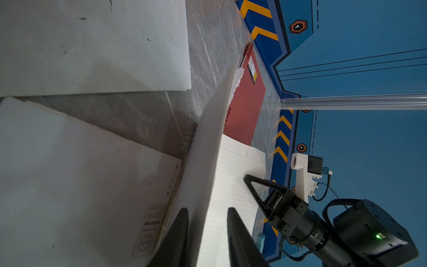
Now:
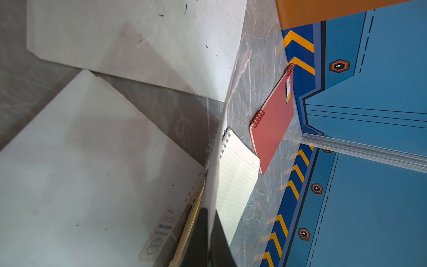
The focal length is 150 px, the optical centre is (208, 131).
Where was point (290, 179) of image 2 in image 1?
[277, 146]
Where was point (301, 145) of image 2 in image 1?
[281, 111]
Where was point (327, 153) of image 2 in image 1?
[306, 112]
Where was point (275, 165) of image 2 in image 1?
[258, 137]
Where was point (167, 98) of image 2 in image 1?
[119, 102]
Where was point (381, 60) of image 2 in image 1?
[334, 12]
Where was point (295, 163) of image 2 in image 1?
[279, 130]
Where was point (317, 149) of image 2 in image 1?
[297, 111]
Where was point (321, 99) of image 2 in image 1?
[289, 62]
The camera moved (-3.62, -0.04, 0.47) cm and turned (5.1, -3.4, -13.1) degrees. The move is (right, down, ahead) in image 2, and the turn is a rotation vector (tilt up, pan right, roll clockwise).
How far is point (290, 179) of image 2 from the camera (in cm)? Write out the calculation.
In image 1: (277, 146)
Lens distortion: small
Corrected for the turn = (277, 146) rotated by (-5.1, 3.4, 13.1) degrees = (282, 177)
Disparity in x = 282 - 290 = -8 px, too small to triangulate
Depth: about 76.3 cm
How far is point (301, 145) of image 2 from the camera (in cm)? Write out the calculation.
In image 1: (281, 111)
Lens distortion: small
Corrected for the turn = (281, 111) rotated by (-5.1, 3.4, 13.1) degrees = (293, 142)
Disparity in x = 293 - 301 = -8 px, too small to triangulate
Depth: about 80.2 cm
